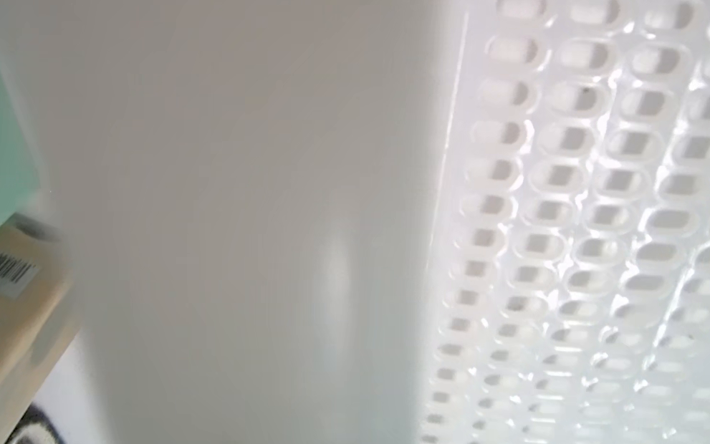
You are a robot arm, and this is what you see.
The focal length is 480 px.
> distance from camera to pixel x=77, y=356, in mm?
214
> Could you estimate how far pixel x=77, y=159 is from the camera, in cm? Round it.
15
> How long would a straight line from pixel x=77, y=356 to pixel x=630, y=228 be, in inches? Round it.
9
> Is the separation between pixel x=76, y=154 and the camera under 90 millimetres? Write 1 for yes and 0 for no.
0
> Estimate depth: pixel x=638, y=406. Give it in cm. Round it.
20
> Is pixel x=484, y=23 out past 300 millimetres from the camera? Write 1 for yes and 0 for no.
0
